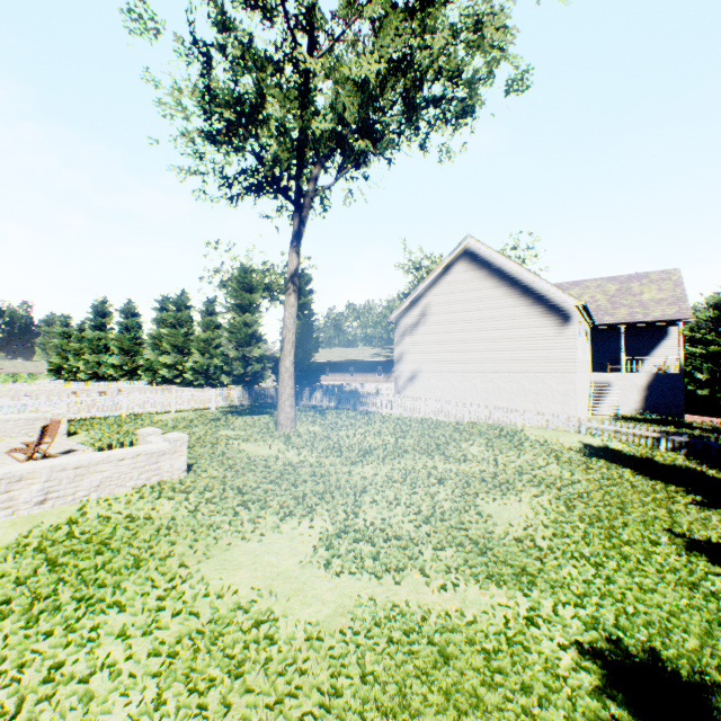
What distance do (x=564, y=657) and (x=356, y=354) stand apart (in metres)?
52.0

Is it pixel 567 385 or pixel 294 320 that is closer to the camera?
pixel 294 320

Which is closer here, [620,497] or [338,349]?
[620,497]

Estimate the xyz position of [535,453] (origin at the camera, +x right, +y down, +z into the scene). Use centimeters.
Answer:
(584, 310, 1202)

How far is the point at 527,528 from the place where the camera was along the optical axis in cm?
675

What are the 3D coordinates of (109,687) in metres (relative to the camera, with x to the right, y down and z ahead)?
(-2.14, 2.79, 3.08)

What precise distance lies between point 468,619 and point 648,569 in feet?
11.3

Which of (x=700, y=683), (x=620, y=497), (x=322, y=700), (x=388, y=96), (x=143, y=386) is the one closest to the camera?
(x=322, y=700)

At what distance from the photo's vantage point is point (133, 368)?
49.5m

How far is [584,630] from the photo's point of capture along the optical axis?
4.30 meters

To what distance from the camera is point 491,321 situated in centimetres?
2005

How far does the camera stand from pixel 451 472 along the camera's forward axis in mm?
9703

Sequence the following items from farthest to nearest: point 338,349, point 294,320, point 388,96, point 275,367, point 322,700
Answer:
point 338,349, point 275,367, point 294,320, point 388,96, point 322,700

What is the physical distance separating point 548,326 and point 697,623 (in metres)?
15.6

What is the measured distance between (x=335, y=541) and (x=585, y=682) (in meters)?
3.51

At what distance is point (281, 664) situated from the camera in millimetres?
3516

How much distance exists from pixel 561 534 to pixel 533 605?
94.9 inches

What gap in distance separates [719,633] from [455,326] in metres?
17.7

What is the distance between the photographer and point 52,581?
175 inches

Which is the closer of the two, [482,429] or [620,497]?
[620,497]

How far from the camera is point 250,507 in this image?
6867 millimetres

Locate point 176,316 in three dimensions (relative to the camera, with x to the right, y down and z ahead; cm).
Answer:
(-2109, -510, 4128)

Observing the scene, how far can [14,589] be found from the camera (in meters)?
4.27
